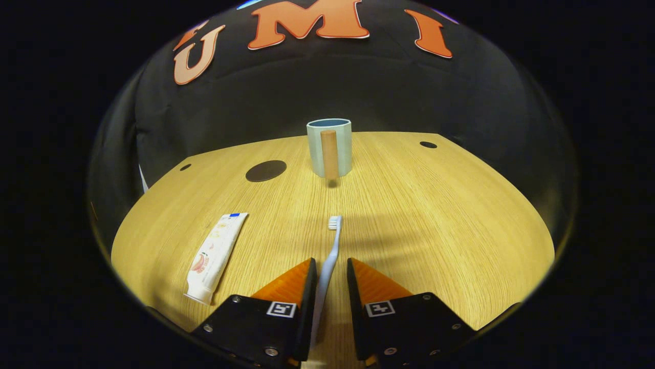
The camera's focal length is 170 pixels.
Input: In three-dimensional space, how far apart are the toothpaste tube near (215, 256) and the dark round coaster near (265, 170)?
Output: 24.2 centimetres
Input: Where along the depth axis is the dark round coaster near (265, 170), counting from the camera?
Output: 33.7 centimetres
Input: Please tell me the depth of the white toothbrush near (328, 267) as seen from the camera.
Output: 14.3 centimetres
